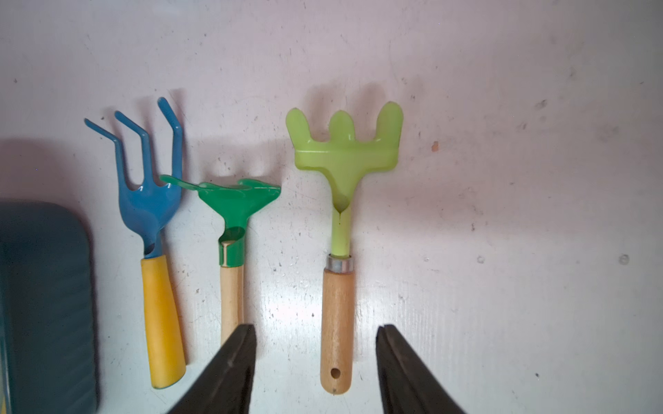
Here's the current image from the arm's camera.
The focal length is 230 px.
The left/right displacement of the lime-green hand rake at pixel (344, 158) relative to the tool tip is 0.6 in to the right.
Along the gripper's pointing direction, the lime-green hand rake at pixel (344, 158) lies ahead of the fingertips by 3.8 in.
